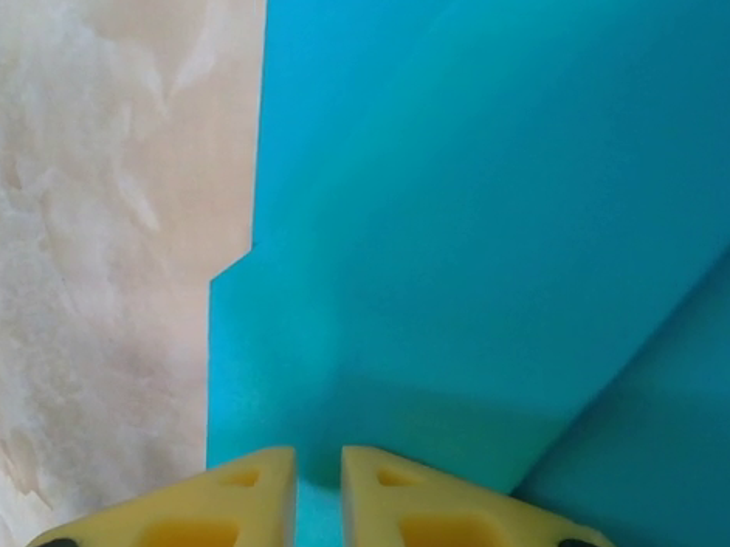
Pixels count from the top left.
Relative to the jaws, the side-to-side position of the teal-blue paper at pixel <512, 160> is 0.021 meters to the right.
